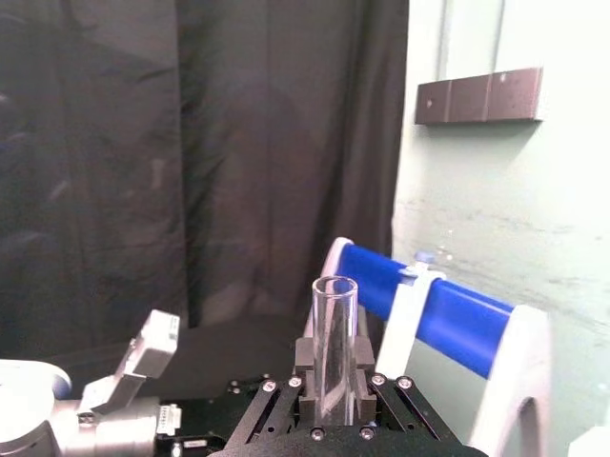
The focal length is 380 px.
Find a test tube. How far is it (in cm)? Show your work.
Position in the image: (335, 411)
Edges: (314, 350), (354, 350)
Apparent size = 354 - 314 = 40 px
Physical size ≈ 1.5 cm
Distance = focal length · physical size / apparent size = 380 · 1.5 / 40 = 14.2 cm
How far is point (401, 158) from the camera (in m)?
0.901
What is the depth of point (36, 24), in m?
0.551
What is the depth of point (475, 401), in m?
0.810
